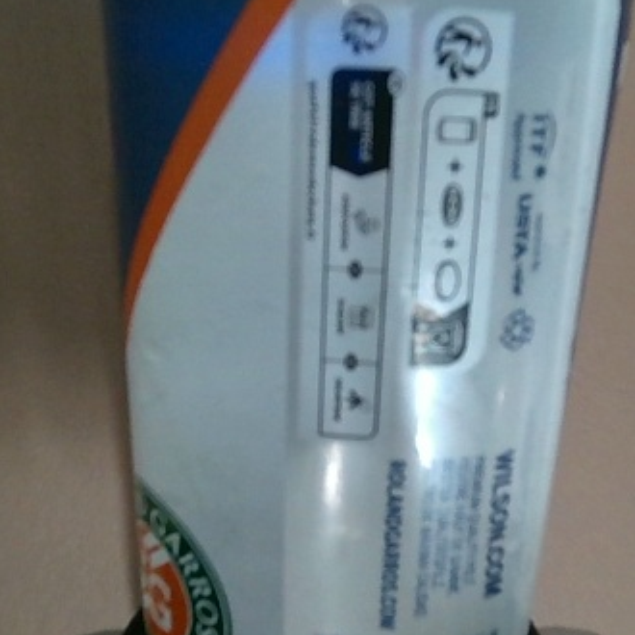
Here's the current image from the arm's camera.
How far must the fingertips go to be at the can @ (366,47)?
I'd put it at 12.4 centimetres.
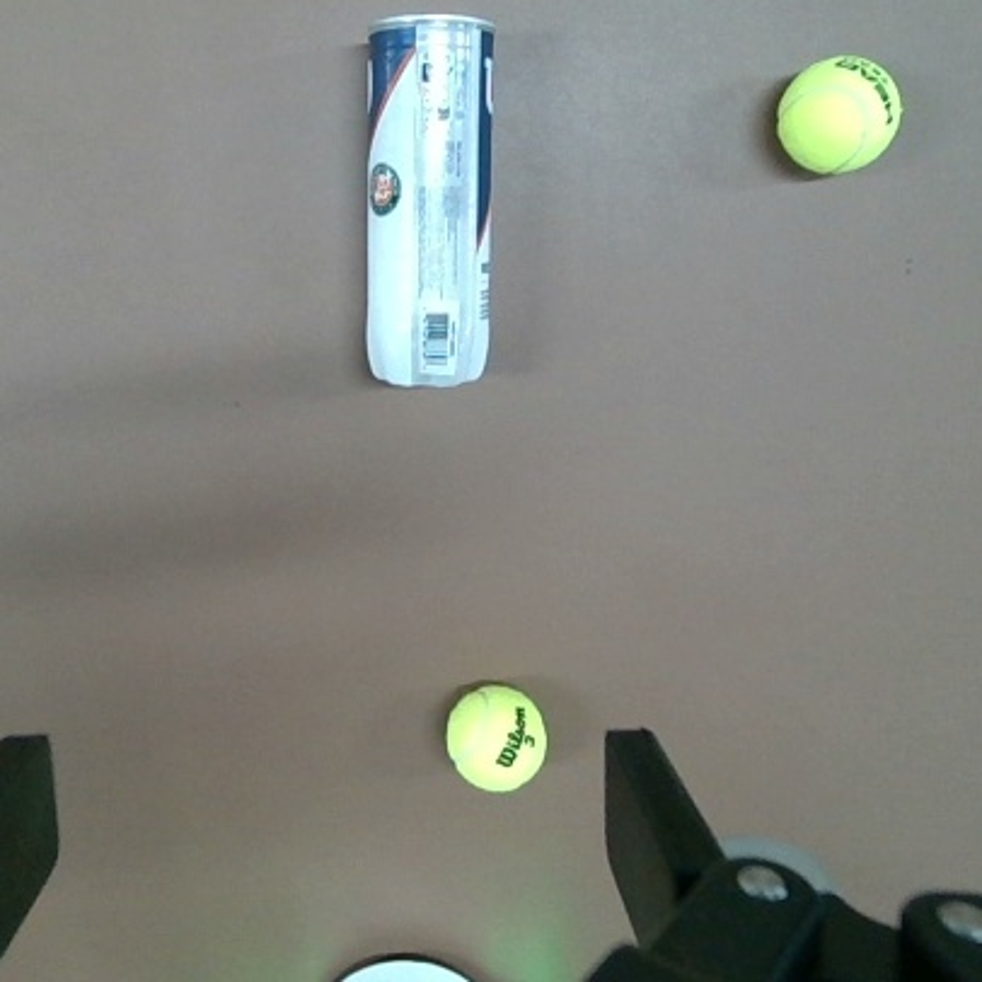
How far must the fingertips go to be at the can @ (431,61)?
I'd put it at 42.3 centimetres.
